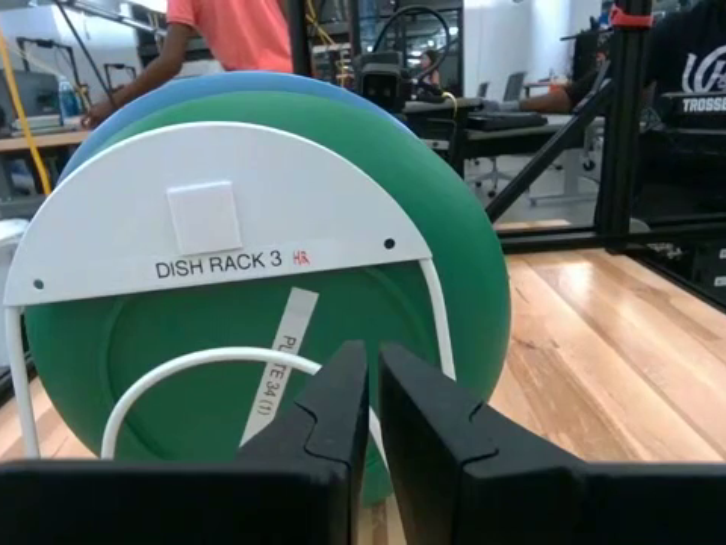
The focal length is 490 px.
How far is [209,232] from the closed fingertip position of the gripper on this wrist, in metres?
0.11

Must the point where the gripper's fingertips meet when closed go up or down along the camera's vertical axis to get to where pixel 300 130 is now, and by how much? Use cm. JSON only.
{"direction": "up", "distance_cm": 7.7}

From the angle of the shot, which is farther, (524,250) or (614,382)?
(524,250)

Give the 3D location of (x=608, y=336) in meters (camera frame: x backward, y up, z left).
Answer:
(-0.511, -0.066, -0.249)

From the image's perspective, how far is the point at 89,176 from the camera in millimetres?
182

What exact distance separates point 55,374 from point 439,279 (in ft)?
0.59

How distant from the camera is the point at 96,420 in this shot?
0.22 metres

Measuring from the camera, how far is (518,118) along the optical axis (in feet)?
4.22

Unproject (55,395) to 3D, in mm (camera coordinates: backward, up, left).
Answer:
(-221, -58, 145)

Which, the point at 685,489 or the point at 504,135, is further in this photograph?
the point at 504,135

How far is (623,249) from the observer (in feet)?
2.54

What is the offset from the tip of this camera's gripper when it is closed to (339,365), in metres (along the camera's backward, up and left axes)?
(0.021, 0.003, 0.008)

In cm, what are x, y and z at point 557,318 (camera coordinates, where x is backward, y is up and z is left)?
(-56.0, -5.2, -21.6)

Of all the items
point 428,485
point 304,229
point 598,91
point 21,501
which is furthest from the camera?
point 598,91

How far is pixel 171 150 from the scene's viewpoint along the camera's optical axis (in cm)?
18.2

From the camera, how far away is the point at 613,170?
0.74 m

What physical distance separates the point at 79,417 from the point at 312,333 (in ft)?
0.39

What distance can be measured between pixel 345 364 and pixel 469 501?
0.04 meters

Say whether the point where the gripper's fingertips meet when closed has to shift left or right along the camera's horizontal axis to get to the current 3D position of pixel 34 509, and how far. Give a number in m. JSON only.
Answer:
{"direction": "left", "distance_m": 0.027}

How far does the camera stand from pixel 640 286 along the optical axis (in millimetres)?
631

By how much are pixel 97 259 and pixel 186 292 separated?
0.04 metres

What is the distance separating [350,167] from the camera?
7.36 inches

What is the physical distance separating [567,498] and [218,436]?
0.23 metres

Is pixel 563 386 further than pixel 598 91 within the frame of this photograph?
No

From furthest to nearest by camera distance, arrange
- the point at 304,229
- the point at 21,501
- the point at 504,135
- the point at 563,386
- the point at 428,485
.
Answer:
the point at 504,135
the point at 563,386
the point at 304,229
the point at 428,485
the point at 21,501

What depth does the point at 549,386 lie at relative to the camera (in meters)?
0.43

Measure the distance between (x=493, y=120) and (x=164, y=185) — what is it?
1.24 metres
